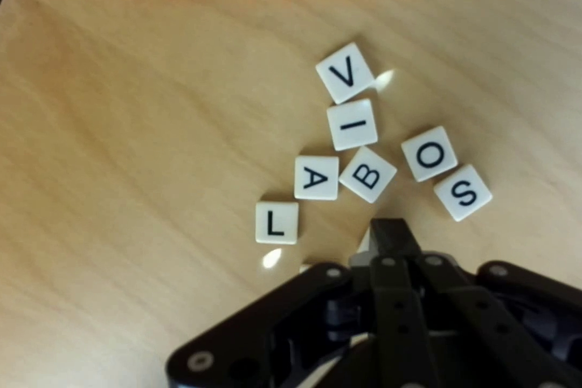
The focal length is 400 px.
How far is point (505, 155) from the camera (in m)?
0.170
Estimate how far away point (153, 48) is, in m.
0.166
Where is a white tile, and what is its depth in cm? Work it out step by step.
Position in the image: (428, 150)
Edges: (407, 163), (451, 145)
Apparent size = sqrt((451 - 407)^2 + (163 - 145)^2) = 48 px
Actual size: about 1.9 cm
Depth = focal length * actual size / apparent size = 400 * 1.9 / 48 = 15.8 cm
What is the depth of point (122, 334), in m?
0.192
